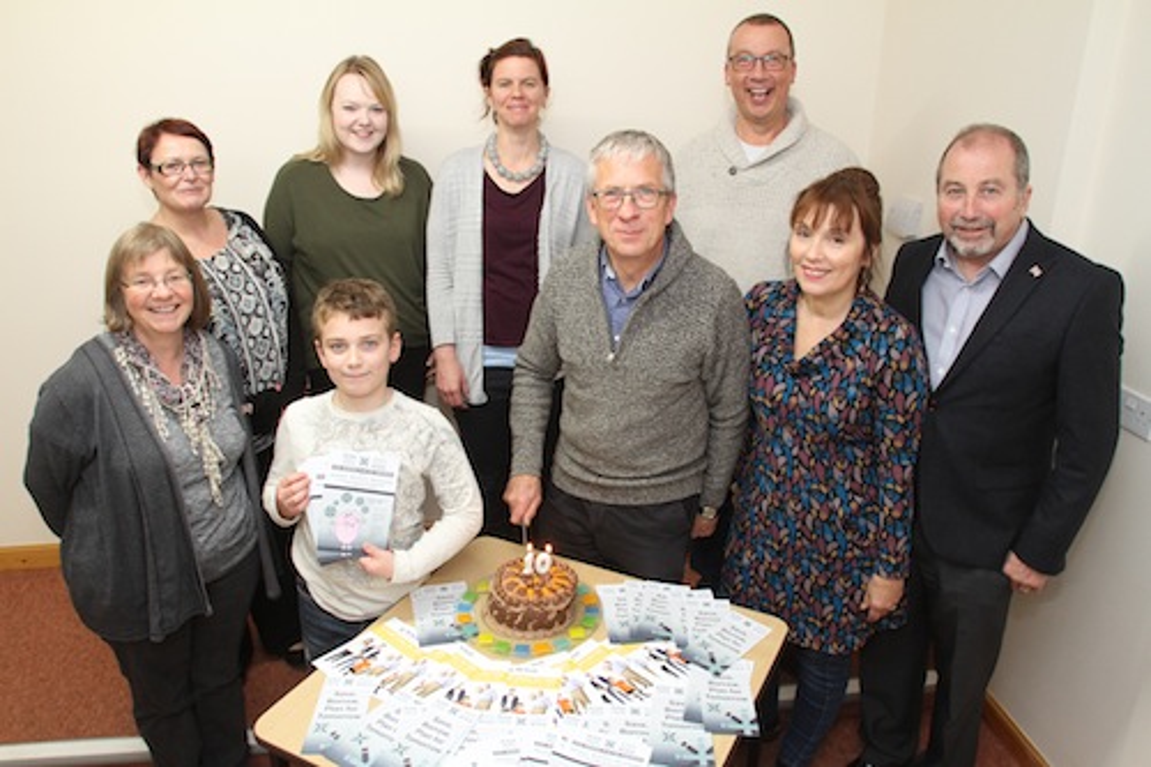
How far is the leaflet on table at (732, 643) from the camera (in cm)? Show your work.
Edges: (696, 664), (748, 616)
Physical span: about 14.4 cm
Span in the image = sqrt((748 - 696)^2 + (664 - 616)^2) = 71 px
Focal length: about 810 px
Depth = focal length * physical span / span in the image = 810 * 14.4 / 71 = 164.3 cm
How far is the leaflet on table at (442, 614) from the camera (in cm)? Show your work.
Edges: (439, 583), (439, 645)
Physical span: about 13.0 cm
Span in the image = 645 - 583 = 62 px
Depth = focal length * physical span / span in the image = 810 * 13.0 / 62 = 169.8 cm
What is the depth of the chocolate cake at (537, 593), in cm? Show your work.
Edges: (486, 597), (576, 597)
Physical span: about 18.2 cm
Span in the image = 576 - 486 = 90 px
Depth = focal length * physical span / span in the image = 810 * 18.2 / 90 = 163.8 cm
